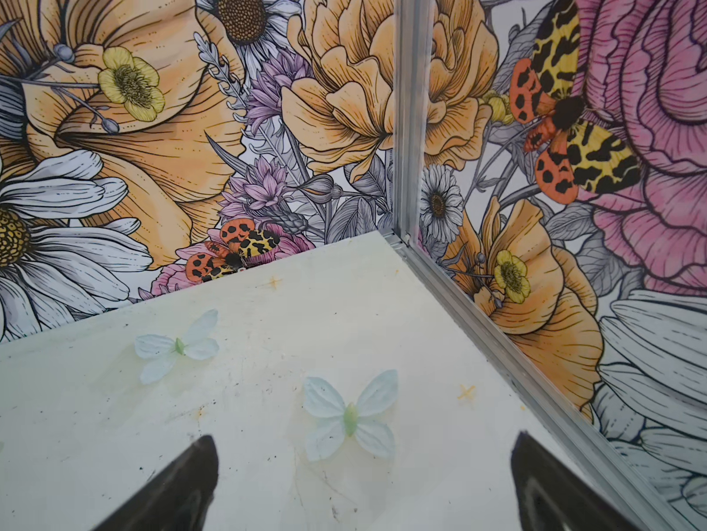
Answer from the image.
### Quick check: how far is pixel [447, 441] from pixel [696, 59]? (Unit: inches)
It comes to 12.4 in.

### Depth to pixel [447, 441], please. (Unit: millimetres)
270 mm from the camera.

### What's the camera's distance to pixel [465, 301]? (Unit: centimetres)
45.7 cm, roughly.

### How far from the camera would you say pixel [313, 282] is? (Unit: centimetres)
It's about 44.6 cm away.

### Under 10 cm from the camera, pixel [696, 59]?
no

